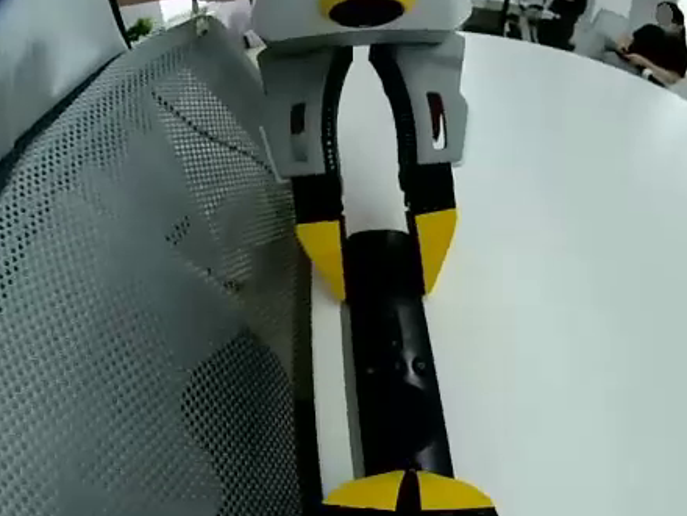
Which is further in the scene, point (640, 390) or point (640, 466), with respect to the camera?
point (640, 390)

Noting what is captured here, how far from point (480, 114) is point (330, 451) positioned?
0.328 metres

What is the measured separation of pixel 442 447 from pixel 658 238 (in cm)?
25.2

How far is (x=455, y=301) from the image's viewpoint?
172 millimetres

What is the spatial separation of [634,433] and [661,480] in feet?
0.122

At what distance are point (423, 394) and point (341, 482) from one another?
0.182 feet

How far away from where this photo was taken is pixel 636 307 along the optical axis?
0.150 metres

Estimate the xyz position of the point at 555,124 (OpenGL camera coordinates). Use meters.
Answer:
(0.224, 0.162, -0.293)

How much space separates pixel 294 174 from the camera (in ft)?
0.517

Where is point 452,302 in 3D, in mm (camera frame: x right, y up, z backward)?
(59, -24, -171)

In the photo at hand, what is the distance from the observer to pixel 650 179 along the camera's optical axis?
9.15 inches

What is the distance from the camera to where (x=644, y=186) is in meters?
0.224

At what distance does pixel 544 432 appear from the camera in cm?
11.9

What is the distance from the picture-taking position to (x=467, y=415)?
132 mm

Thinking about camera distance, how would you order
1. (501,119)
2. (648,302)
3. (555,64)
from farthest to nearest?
(555,64)
(501,119)
(648,302)

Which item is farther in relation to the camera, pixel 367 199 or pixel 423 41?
pixel 367 199

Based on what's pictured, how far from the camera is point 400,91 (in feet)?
0.469

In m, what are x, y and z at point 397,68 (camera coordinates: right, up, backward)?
(0.020, 0.089, -0.134)

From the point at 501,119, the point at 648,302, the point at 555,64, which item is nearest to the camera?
the point at 648,302

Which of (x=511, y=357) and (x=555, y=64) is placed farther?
(x=555, y=64)

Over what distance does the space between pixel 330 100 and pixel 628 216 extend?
249 mm

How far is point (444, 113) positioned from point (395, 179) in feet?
0.335

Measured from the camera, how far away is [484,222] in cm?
20.6
